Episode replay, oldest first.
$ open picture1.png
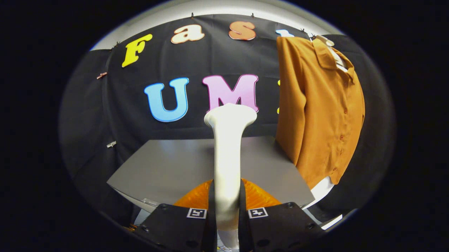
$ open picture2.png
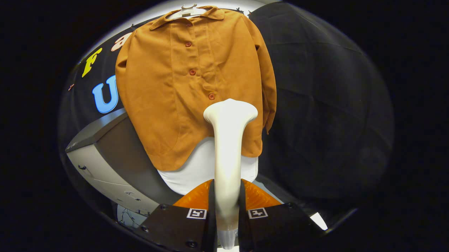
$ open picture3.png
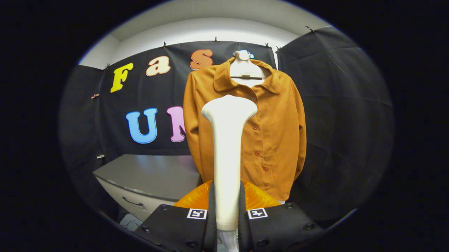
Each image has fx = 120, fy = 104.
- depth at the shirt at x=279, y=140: 0.358 m
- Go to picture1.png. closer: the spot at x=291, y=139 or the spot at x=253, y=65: the spot at x=291, y=139
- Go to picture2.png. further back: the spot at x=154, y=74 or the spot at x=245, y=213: the spot at x=154, y=74
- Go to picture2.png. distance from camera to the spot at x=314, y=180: 0.483 m
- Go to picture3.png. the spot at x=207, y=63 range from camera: 0.878 m
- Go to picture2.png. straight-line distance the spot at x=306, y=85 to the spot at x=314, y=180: 0.661 m
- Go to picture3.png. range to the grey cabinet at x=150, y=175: 0.310 m
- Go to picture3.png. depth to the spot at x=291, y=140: 0.363 m
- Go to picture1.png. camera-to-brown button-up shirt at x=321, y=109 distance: 0.224 m
